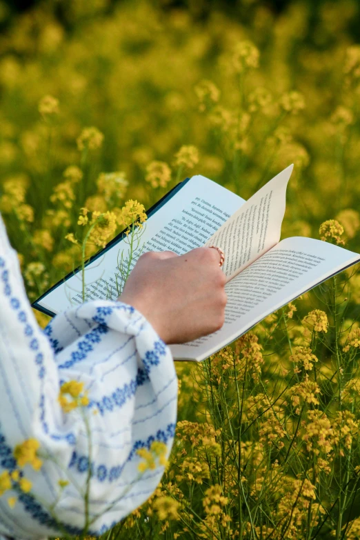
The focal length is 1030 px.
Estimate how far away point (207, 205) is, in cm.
106.5
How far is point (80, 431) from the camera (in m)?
0.749
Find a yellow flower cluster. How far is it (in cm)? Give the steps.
Position in the image: (249, 355)
Opposite edges: (246, 333), (255, 381)
Span in the image = sqrt((255 - 246)^2 + (381 - 333)^2) = 49 px
True span ≈ 4.8 cm
Depth = focal length * true span / span in the image = 1030 * 4.8 / 49 = 100.9 cm
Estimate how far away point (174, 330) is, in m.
0.826
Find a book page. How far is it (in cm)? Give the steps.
Position in the image: (158, 235)
Opposite edges: (46, 307), (230, 192)
Span in the image = sqrt((230 - 46)^2 + (307 - 192)^2) = 217 px
True span ≈ 22.2 cm
Depth = focal length * true span / span in the image = 1030 * 22.2 / 217 = 105.4 cm
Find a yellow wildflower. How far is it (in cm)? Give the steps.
Position in the image: (318, 432)
Opposite edges: (313, 410), (322, 452)
Span in the image = sqrt((322 - 313)^2 + (452 - 410)^2) = 43 px
True span ≈ 3.8 cm
Depth = focal length * true span / span in the image = 1030 * 3.8 / 43 = 91.0 cm
